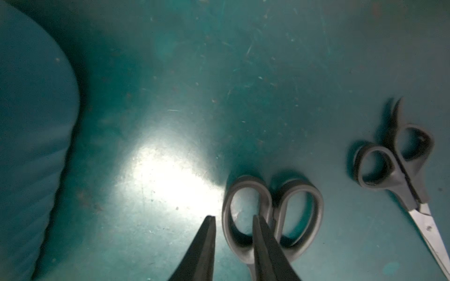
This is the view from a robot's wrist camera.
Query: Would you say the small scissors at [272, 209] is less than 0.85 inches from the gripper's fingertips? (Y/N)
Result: N
